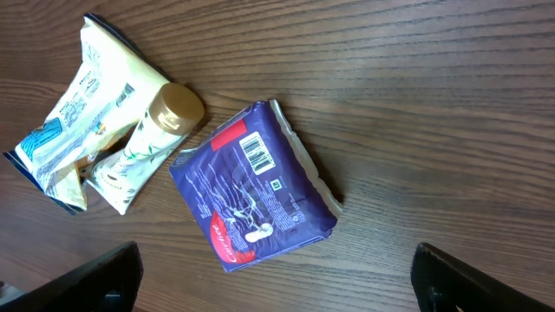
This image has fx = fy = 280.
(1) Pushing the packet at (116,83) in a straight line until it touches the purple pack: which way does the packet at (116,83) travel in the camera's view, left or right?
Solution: right
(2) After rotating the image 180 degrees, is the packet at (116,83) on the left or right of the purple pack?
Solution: right
